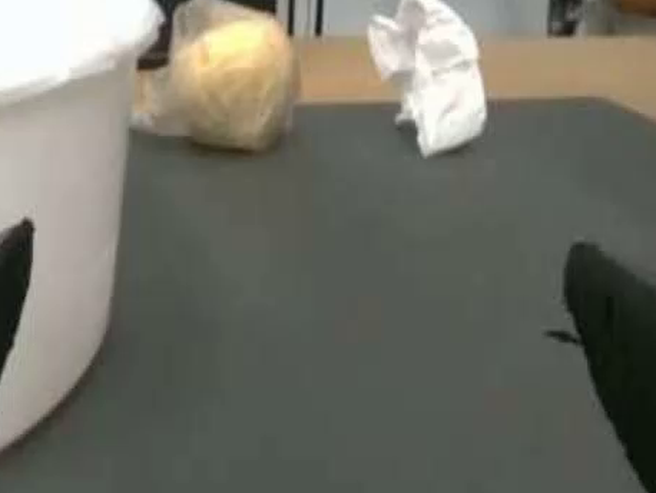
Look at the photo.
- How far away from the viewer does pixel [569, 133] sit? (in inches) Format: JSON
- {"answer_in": 20.5}
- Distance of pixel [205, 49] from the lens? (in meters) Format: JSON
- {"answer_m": 0.402}
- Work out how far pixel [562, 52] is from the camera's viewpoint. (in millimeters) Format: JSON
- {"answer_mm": 813}
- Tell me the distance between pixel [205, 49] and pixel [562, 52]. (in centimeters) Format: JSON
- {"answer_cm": 53.3}
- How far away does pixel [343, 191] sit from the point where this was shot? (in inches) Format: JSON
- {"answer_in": 15.4}
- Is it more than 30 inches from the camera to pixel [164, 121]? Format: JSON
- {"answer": false}
